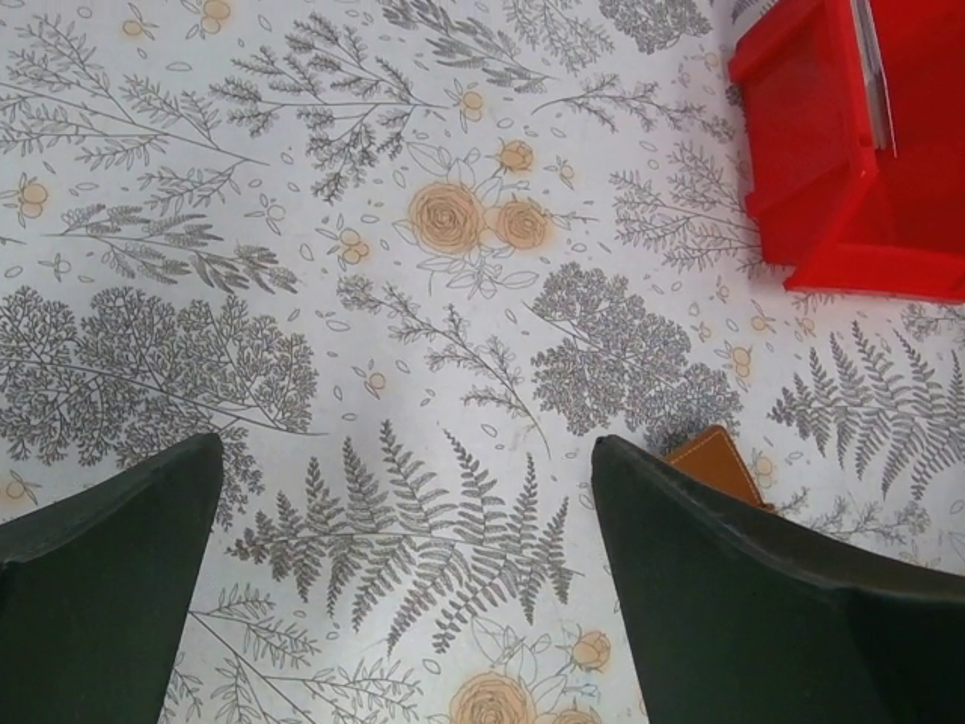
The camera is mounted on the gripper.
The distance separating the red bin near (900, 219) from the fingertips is 39.8 centimeters.
